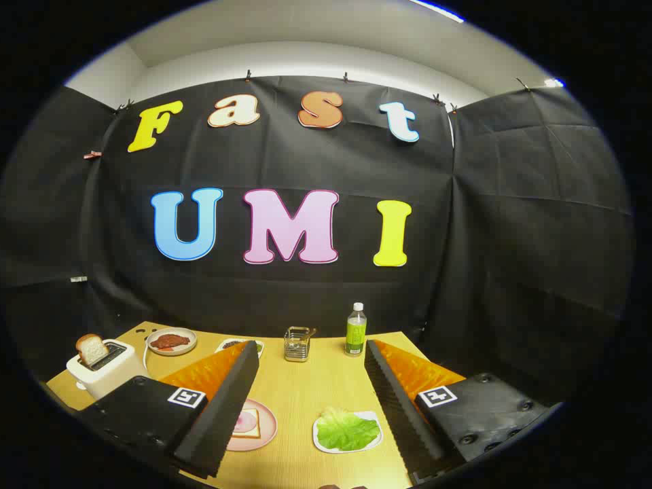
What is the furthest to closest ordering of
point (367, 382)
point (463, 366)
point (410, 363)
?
point (463, 366) → point (367, 382) → point (410, 363)

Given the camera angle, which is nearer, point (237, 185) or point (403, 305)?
point (237, 185)

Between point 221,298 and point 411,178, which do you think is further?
point 411,178

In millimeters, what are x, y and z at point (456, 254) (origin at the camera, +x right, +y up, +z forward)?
(619, -47, 933)

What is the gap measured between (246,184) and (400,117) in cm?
85.9

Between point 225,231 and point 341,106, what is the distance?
84.4cm

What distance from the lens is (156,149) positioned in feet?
2.395

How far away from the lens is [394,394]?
0.074 m

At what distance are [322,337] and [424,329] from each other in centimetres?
55.0

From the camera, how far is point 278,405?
39.1 centimetres

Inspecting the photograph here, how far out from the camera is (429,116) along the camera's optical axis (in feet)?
3.161

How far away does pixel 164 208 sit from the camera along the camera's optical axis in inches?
29.46

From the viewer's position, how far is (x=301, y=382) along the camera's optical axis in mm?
504

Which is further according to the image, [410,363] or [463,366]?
[463,366]

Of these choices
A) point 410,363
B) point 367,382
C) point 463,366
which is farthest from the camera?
point 463,366

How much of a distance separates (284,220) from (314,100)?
2.279 feet

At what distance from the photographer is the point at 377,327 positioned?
92.8 centimetres

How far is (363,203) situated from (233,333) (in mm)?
829

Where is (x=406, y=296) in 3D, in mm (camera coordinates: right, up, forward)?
(372, -270, 953)

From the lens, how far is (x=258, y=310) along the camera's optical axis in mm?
827

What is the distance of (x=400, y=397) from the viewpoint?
0.229 feet

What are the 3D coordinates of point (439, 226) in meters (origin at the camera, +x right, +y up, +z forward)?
(0.542, 0.103, 0.970)

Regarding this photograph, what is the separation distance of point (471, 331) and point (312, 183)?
1.039m
